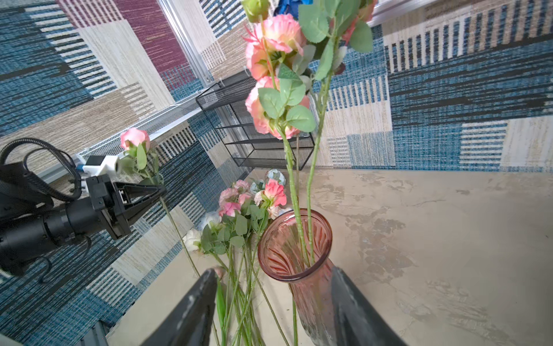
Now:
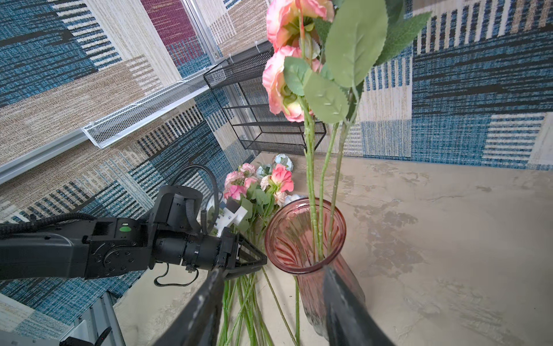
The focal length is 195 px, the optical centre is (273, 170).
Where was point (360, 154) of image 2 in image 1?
[349, 165]
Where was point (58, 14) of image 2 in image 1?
[56, 49]
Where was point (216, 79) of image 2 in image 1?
[208, 101]
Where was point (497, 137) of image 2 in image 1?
[470, 144]
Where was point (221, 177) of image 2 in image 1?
[215, 195]
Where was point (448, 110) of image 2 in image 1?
[424, 121]
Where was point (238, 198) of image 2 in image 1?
[233, 215]
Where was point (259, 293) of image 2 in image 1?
[257, 309]
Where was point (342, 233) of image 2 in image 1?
[328, 240]
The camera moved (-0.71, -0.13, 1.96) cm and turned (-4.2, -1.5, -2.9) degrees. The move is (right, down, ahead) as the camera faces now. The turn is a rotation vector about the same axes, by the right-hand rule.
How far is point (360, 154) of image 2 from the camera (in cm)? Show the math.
In image 1: (349, 165)
Lens distortion: small
With the camera's turn undone = (349, 165) rotated by (4.2, 1.5, 2.9) degrees = (356, 155)
Shift in x = 356 - 360 = -4 px, too small to triangulate
Estimated depth ≈ 65.3 cm
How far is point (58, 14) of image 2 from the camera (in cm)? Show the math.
In image 1: (56, 49)
Lens distortion: small, but non-square pixels can throw off triangulation
Estimated depth ≈ 47.4 cm
